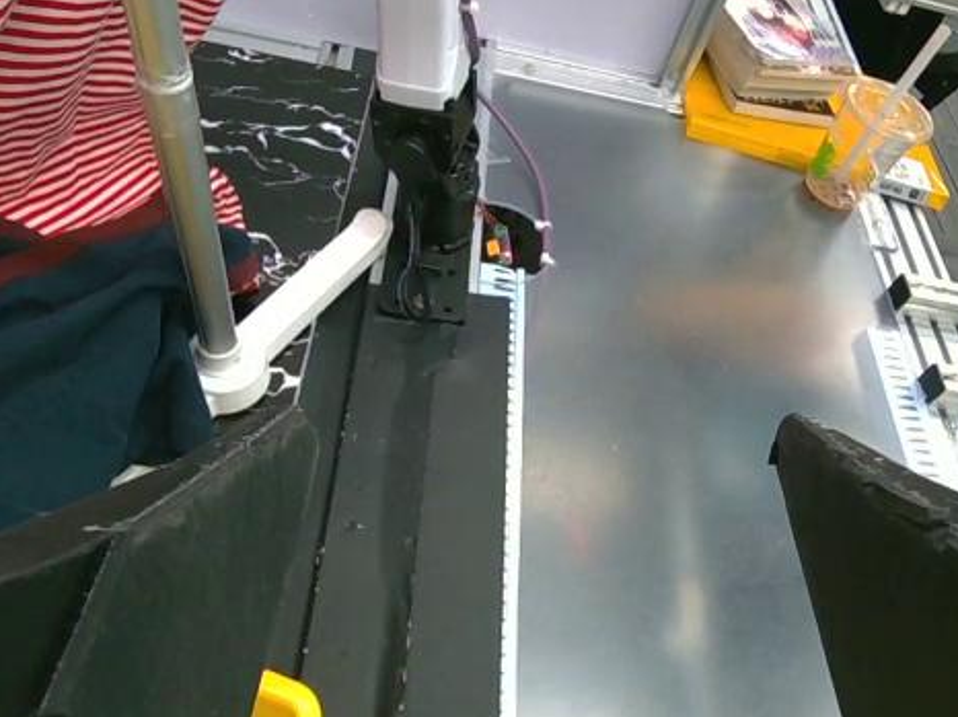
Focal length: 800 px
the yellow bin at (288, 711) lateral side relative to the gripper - Left.
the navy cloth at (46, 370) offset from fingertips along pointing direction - 16 centimetres.
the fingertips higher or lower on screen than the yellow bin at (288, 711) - Higher.
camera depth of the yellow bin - 40 centimetres.
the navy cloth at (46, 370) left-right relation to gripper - Left.
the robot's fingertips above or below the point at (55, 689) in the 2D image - Above.
